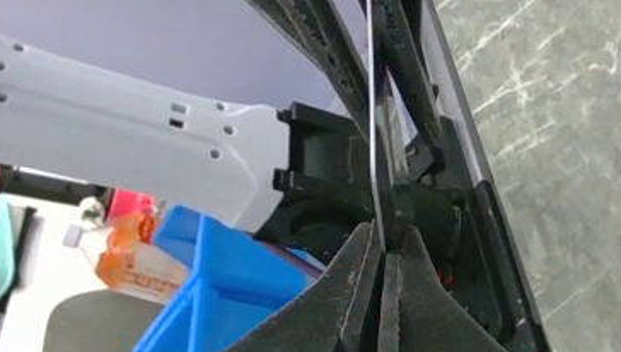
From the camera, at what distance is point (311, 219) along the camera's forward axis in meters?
0.450

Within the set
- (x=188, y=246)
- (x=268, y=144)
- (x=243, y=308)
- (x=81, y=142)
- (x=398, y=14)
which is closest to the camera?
(x=398, y=14)

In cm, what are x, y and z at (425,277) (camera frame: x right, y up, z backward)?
(1.7, -1.5, -10.8)

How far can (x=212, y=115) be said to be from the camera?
43.6 cm

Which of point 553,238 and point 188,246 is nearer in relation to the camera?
point 553,238

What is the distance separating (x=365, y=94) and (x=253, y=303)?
0.557 metres

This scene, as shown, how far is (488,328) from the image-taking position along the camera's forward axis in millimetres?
448

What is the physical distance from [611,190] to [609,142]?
0.030 metres

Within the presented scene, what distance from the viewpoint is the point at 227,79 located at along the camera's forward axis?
0.770m

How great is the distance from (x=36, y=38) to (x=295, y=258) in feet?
1.281

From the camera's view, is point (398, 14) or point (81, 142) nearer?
point (398, 14)

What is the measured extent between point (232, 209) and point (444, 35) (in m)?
0.282

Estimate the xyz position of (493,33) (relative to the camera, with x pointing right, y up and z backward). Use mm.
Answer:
(142, 110, -554)

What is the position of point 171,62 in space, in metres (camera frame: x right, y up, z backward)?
(-0.133, 0.112, -0.751)

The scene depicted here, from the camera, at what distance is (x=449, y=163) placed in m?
0.549

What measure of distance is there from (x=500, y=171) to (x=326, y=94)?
1.076 feet

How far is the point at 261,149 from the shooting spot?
0.439m

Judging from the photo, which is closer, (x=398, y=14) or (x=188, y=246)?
(x=398, y=14)

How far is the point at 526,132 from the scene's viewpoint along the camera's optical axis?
48.3 centimetres

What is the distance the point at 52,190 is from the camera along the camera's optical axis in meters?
1.455

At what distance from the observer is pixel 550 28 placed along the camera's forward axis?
0.488 m

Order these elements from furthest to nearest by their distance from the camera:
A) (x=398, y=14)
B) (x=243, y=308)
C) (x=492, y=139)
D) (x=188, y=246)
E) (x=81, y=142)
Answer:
(x=188, y=246)
(x=243, y=308)
(x=492, y=139)
(x=81, y=142)
(x=398, y=14)

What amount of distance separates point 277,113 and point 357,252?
33.7cm
